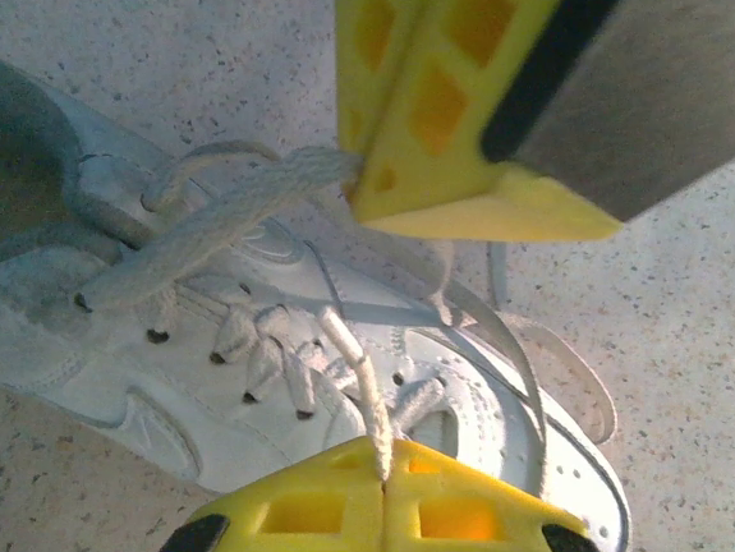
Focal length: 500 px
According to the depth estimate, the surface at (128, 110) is 22.5 cm from the camera.
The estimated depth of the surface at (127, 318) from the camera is 9.7 cm.
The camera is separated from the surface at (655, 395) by 22.7 cm.
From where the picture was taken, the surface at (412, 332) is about 15.5 cm away.
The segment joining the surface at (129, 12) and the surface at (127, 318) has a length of 21.3 cm.
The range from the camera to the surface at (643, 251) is 25.6 cm.
